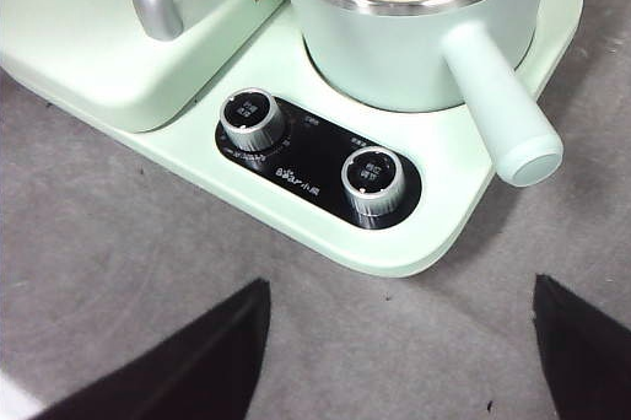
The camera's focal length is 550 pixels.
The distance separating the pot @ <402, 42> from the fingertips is 183 millimeters.
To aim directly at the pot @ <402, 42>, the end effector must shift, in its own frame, up.
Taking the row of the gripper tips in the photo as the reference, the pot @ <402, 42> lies above it.
